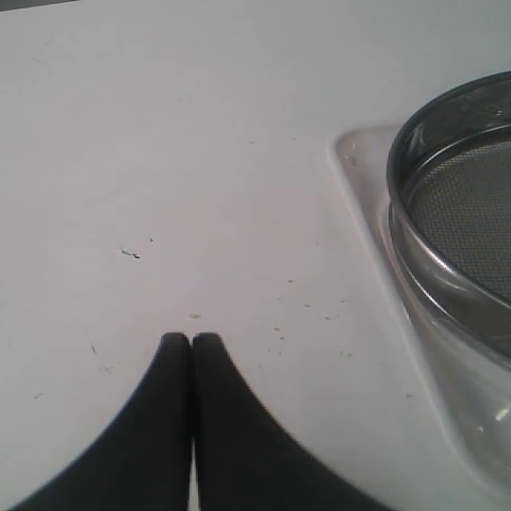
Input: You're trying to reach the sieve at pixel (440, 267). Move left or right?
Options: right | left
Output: right
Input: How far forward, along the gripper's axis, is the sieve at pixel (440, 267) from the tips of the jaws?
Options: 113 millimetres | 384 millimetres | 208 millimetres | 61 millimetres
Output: 113 millimetres
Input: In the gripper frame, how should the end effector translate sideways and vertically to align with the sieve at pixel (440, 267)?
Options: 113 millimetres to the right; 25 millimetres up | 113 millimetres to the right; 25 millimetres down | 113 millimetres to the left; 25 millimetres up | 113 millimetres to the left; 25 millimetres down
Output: 113 millimetres to the right; 25 millimetres down
